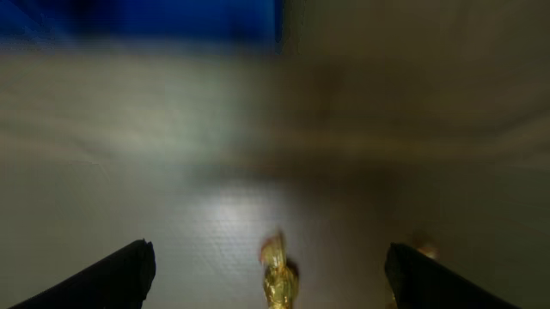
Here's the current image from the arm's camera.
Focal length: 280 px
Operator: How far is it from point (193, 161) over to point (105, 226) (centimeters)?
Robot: About 7.6 cm, straight-line.
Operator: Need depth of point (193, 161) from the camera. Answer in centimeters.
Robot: I'd say 18.7 cm.
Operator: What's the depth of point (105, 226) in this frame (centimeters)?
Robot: 19.1 cm from the camera.
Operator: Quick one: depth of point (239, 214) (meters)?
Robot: 0.193 m, roughly.
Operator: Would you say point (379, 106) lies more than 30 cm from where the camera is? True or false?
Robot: false
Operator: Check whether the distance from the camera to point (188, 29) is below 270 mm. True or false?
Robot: true
